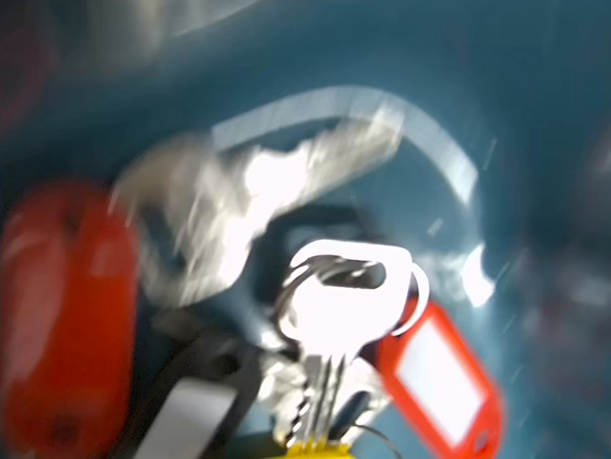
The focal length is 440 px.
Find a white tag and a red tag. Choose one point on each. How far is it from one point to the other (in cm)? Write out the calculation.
White tag: at (189, 419), depth ≈ 8.2 cm
Red tag: at (439, 386), depth ≈ 9.7 cm
Difference across the image ≈ 5.4 cm
Depth difference = 9.7 - 8.2 = 1.5 cm
Total distance = sqrt(difference across the image^2 + depth difference^2) = sqrt(5.4^2 + 1.5^2) = 5.6 cm
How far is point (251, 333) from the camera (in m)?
0.086
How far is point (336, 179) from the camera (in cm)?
8.0
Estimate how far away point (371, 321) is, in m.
0.085
